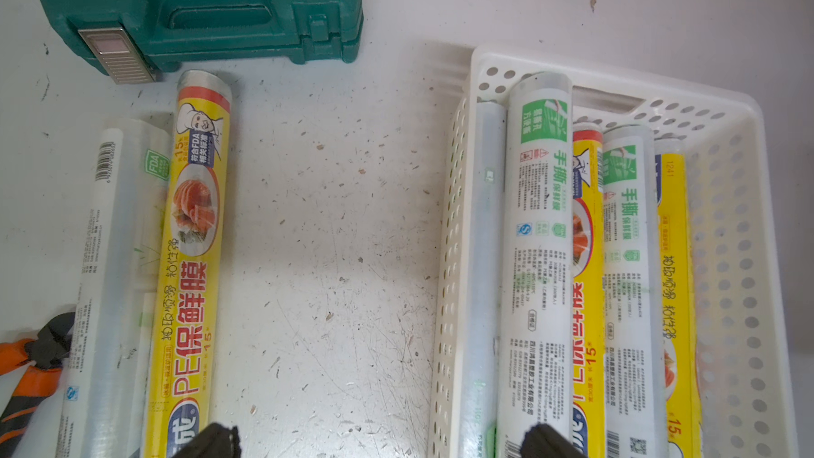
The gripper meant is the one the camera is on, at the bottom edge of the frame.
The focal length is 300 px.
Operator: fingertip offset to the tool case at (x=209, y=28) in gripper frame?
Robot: left by 15 centimetres, up by 14 centimetres, forward by 28 centimetres
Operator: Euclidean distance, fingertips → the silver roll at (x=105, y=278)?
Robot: about 23 centimetres
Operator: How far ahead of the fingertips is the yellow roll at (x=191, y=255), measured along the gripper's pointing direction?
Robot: about 14 centimetres
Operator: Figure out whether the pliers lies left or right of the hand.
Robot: left
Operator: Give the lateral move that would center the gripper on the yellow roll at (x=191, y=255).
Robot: left by 14 centimetres
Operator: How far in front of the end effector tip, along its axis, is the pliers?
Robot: about 10 centimetres
